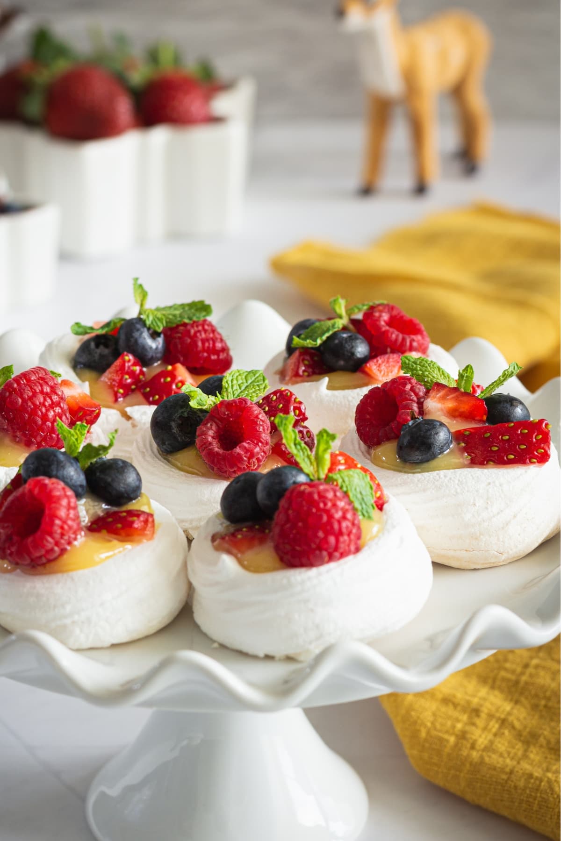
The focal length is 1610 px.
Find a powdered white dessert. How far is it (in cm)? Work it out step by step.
Location: (310, 594)
Endpoints: (192, 609), (431, 577)
Span in the image = √((431 - 192)² + (609 - 577)²) = 241 px
Physical span ≈ 5.9 cm
Depth = focal length · physical span / span in the image = 1610 · 5.9 / 241 = 39.4 cm
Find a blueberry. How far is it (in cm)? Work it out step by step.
Location: (54, 468)
Endpoints: (26, 458), (85, 480)
Span in the image = √((85 - 26)² + (480 - 458)²) = 63 px
Physical span ≈ 1.6 cm
Depth = focal length · physical span / span in the image = 1610 · 1.6 / 63 = 40.9 cm
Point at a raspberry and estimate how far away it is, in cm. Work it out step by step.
Location: (315, 525)
Endpoints: (272, 542), (355, 510)
Span in the image = √((355 - 272)² + (542 - 510)²) = 89 px
Physical span ≈ 2.1 cm
Depth = focal length · physical span / span in the image = 1610 · 2.1 / 89 = 38.0 cm
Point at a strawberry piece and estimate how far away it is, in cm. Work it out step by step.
Location: (506, 443)
Endpoints: (457, 444), (550, 441)
Span in the image = √((550 - 457)² + (444 - 441)²) = 93 px
Physical span ≈ 2.5 cm
Depth = focal length · physical span / span in the image = 1610 · 2.5 / 93 = 43.3 cm
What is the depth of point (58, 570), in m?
0.39
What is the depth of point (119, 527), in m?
0.40
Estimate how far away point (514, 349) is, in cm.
62.9
